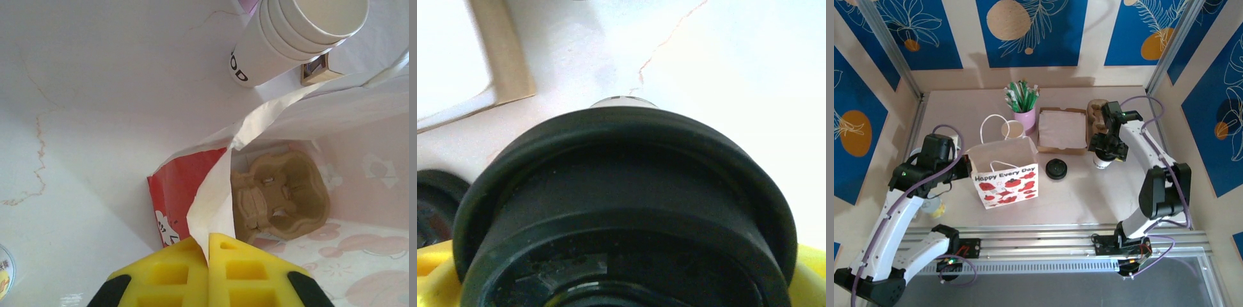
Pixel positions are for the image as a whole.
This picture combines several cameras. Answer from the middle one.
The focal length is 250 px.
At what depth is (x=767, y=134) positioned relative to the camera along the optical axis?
0.19 metres

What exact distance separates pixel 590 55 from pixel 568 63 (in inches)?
0.69

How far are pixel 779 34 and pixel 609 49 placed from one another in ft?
0.38

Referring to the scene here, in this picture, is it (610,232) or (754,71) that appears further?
(754,71)

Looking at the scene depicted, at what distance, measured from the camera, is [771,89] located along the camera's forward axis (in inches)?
7.07

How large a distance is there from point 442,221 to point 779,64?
27.5cm

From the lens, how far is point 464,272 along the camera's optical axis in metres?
0.07

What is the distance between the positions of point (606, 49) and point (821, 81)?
0.15 metres

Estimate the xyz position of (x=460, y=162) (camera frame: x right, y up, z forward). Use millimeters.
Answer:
(-134, -8, 208)

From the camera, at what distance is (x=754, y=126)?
18.8cm

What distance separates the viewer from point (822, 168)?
19.6cm

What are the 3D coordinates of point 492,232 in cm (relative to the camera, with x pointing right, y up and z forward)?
(-2.7, -1.7, 5.2)

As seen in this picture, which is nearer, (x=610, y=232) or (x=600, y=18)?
(x=610, y=232)

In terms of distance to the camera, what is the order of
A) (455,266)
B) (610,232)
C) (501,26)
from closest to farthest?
(610,232), (455,266), (501,26)

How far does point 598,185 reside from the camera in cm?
5.0

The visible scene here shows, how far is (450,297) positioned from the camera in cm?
6.1

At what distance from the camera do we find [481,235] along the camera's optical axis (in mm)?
68
